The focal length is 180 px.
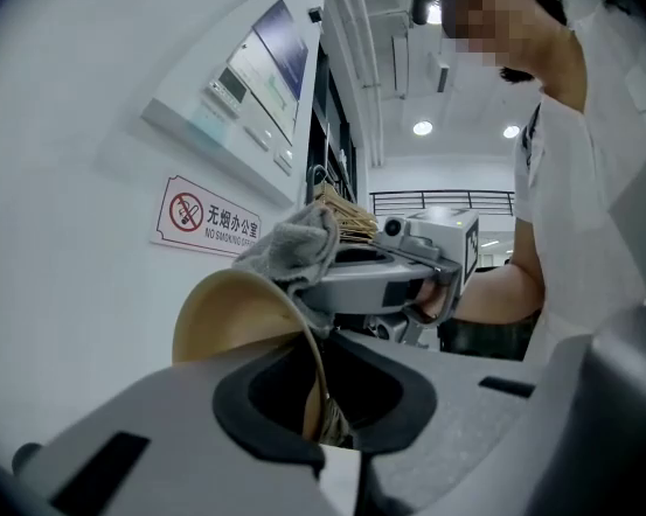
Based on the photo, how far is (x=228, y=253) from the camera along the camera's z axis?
0.337 meters

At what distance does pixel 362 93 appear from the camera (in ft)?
8.989

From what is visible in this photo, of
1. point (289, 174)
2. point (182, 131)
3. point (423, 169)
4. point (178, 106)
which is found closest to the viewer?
point (178, 106)

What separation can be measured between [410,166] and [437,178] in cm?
84.7

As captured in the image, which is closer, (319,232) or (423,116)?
(319,232)

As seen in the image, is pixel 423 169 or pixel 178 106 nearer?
pixel 178 106

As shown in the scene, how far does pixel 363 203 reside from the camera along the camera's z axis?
155.95 inches

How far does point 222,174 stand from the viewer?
30.5 centimetres

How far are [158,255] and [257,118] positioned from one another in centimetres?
34.6

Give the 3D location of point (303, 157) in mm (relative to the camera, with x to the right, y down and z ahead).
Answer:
(-70, -359, 568)

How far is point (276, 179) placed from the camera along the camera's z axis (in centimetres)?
41.3

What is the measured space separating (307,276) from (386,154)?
19.450 ft

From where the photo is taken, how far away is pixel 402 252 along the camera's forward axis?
0.161 metres

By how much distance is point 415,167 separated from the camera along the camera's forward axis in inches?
175.26

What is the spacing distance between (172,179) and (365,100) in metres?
4.345

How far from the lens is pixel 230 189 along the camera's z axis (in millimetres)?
331

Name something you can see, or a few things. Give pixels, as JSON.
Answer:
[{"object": "bowl", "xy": [238, 315]}]

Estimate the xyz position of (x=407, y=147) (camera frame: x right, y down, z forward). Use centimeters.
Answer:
(247.7, -319.4, 433.1)
